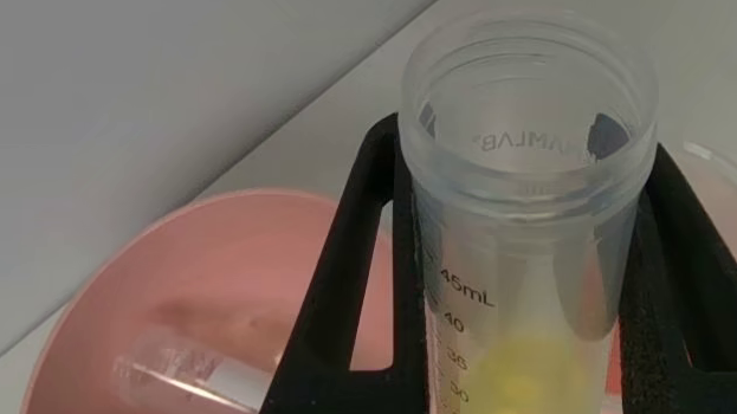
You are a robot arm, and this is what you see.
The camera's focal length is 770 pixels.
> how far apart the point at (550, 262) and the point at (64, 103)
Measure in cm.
Around 26.9 cm, point to point.
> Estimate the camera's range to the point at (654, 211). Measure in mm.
I'd estimate 101 mm.
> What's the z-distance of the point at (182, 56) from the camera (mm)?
Maybe 338 mm.
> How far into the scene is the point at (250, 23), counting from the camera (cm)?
The depth is 34.9 cm.
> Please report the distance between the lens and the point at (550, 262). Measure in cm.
The point at (550, 262) sits about 9.9 cm away.
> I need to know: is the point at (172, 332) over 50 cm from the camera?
no
